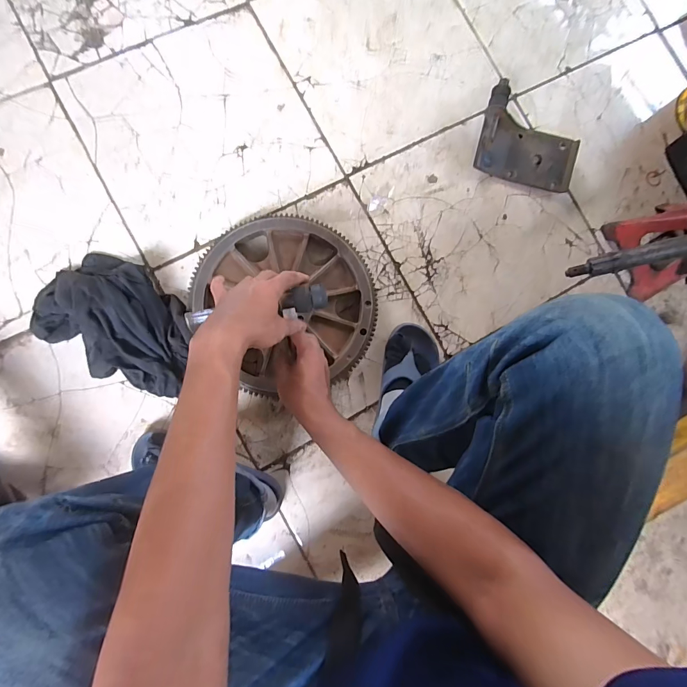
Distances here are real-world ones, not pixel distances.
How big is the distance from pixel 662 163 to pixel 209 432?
1020 millimetres

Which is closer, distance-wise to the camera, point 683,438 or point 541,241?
point 683,438

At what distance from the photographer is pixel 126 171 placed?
677 mm

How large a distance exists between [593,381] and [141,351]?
2.028 ft

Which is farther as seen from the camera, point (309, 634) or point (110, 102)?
point (110, 102)

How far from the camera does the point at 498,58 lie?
0.77 metres

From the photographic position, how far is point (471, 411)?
1.171 feet

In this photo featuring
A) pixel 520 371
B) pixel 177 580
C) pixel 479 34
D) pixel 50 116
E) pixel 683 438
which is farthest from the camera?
pixel 479 34

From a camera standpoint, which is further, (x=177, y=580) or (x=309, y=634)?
(x=309, y=634)

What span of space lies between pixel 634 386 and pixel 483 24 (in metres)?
0.87

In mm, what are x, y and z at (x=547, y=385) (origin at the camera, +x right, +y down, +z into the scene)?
(153, 32, 278)

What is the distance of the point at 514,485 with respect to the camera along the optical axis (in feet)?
1.02

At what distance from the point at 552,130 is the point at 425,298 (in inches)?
17.78

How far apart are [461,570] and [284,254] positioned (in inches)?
20.86

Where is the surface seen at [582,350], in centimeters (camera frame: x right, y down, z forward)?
(16.8, 0.5, 26.1)

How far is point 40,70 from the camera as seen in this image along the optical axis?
0.69m

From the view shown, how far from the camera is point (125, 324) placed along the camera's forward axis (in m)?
0.58

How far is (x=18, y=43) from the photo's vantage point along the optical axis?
67.9 cm

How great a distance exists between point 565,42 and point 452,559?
1015 millimetres

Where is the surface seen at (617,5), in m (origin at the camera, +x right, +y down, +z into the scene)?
(0.588, -0.725, 0.795)

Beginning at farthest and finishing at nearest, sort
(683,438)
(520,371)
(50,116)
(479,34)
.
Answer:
1. (479,34)
2. (50,116)
3. (683,438)
4. (520,371)

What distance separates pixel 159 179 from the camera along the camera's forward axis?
681 millimetres

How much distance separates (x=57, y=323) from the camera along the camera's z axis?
61.1 cm
